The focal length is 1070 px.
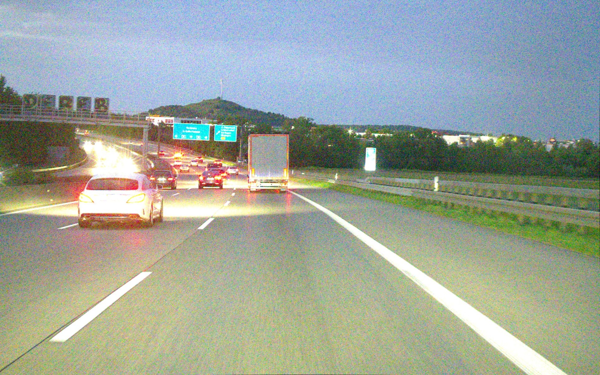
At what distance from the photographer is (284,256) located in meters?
18.7

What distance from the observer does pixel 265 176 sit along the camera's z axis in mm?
67681

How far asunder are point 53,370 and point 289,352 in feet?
6.55

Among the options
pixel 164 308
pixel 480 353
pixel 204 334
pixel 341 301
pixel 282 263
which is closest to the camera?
pixel 480 353

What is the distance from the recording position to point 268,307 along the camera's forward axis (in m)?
11.9

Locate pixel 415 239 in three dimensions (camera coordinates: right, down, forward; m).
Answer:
(2.55, 1.20, 23.24)

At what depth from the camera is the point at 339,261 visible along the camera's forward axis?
17510mm

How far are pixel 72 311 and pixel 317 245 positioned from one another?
408 inches

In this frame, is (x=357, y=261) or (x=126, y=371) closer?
(x=126, y=371)

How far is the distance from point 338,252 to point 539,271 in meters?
4.33

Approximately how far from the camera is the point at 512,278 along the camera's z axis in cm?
1500

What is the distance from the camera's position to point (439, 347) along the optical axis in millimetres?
9203

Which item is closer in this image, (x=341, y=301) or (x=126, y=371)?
(x=126, y=371)

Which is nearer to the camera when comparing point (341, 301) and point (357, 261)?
point (341, 301)

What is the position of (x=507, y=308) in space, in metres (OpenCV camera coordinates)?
(2.29, 1.36, 11.73)

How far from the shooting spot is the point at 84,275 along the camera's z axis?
1521 centimetres

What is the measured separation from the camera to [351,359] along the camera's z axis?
8.68 metres

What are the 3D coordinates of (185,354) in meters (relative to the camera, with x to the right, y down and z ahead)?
(-0.93, 1.40, 8.87)

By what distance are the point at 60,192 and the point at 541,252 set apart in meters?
31.4

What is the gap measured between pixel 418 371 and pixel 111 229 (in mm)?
18441

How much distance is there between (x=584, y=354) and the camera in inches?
351

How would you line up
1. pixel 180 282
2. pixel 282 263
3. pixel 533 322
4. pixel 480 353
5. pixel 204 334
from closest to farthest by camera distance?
pixel 480 353
pixel 204 334
pixel 533 322
pixel 180 282
pixel 282 263

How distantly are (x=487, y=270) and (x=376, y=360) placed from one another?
8.06 meters
